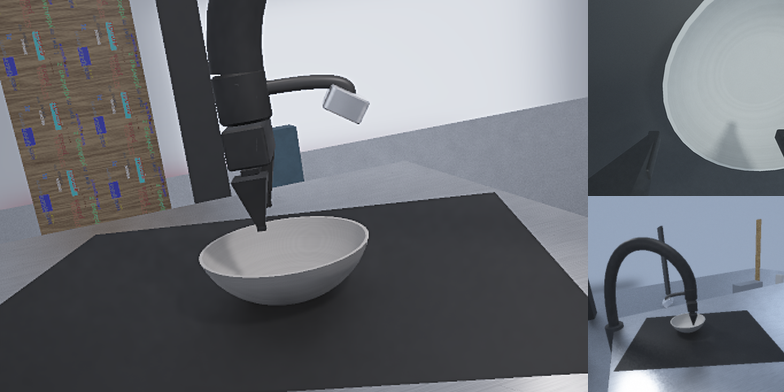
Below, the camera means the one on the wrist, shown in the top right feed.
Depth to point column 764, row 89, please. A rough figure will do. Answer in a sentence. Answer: The depth is 16 cm.
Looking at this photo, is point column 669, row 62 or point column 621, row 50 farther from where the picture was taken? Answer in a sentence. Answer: It's point column 621, row 50.
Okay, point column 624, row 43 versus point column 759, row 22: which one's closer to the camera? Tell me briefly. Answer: point column 759, row 22
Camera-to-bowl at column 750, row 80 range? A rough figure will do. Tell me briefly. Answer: Looks like 16 cm.
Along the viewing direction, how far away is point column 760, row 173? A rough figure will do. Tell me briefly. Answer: Somewhere near 24 cm.
